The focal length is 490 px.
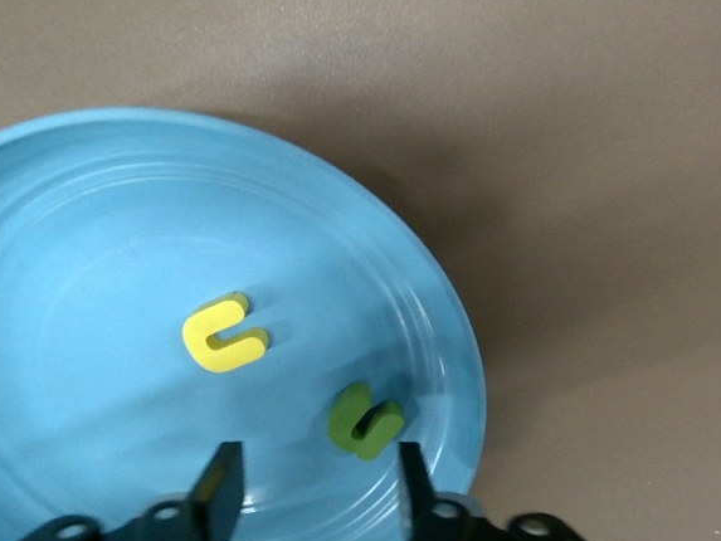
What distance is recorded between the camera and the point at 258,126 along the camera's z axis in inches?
5.75

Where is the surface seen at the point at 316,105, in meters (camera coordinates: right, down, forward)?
(-0.013, -0.049, 0.144)

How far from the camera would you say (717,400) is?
0.596 ft

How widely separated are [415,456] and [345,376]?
0.038m

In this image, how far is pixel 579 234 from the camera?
159mm

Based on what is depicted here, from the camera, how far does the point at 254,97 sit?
14.3 centimetres

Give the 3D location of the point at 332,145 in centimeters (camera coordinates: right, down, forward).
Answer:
(-0.8, -3.8, 14.8)

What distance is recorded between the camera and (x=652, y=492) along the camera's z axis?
19.6 centimetres

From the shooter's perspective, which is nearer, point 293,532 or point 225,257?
point 225,257

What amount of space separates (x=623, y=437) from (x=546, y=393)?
0.125ft

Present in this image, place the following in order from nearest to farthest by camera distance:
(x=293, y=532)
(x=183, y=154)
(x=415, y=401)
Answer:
(x=183, y=154)
(x=415, y=401)
(x=293, y=532)

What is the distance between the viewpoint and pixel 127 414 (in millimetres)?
173

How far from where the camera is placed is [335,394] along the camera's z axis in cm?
17.1

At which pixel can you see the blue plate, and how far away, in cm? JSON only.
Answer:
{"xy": [71, 225], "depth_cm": 14.9}

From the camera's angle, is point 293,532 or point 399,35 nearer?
point 399,35

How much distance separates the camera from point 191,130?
12.6 cm

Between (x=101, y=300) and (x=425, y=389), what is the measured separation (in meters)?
0.112

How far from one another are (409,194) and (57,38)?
111 mm
